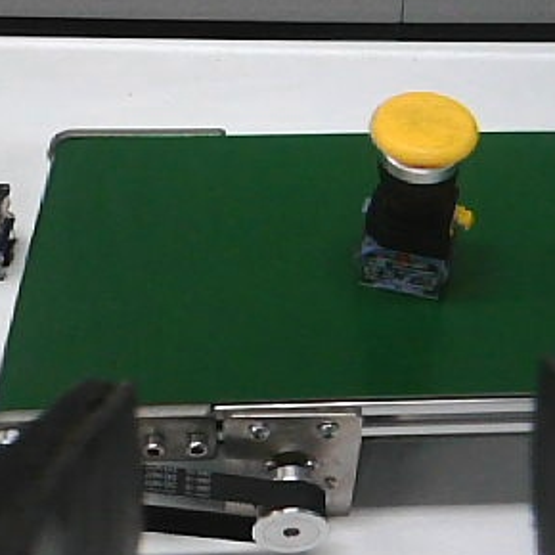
Query: Do you know how wide the yellow button at (421, 127) is, in centimetres? Round it. Number only.
Result: 4
